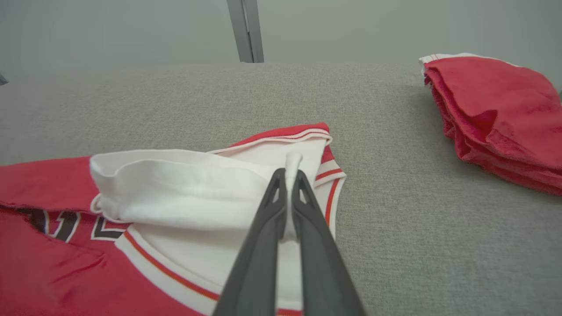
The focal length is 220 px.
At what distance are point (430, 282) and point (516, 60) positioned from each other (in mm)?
767

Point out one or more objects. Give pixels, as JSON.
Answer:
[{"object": "garment", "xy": [176, 188]}]

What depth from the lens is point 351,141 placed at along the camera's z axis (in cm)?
21.1

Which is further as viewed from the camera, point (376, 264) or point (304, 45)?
point (304, 45)

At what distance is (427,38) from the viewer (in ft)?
1.806

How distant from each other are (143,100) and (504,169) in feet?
1.291

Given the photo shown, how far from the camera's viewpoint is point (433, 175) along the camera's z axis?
0.180 metres

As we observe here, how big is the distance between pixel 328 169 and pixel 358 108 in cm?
10.5

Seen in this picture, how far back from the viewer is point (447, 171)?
7.20 inches

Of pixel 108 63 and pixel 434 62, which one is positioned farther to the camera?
pixel 108 63

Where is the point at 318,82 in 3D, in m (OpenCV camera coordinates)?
(0.051, -0.099, 0.295)

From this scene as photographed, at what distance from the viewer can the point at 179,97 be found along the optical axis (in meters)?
0.289

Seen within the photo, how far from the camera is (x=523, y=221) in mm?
152

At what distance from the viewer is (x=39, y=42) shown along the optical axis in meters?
0.613

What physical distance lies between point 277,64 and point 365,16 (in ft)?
1.149

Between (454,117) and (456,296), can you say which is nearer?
(456,296)

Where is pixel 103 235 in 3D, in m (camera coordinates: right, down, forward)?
(-0.131, 0.059, 0.158)

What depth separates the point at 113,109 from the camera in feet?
0.930
